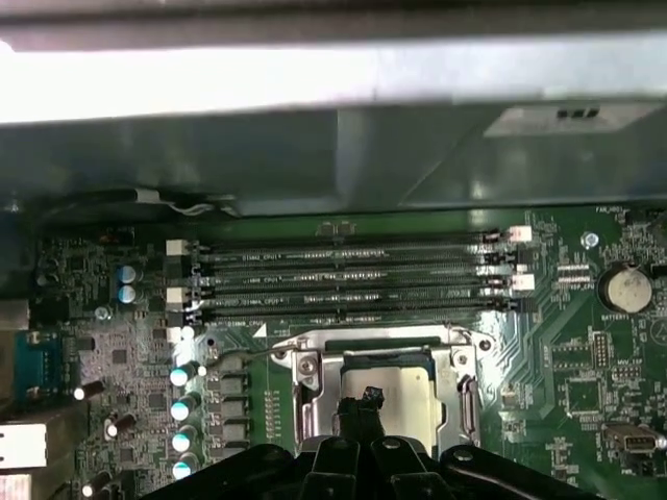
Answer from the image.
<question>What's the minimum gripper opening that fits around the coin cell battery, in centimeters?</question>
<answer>approximately 2.4 centimetres</answer>
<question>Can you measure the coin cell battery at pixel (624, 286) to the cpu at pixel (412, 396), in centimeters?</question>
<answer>approximately 11.0 centimetres</answer>
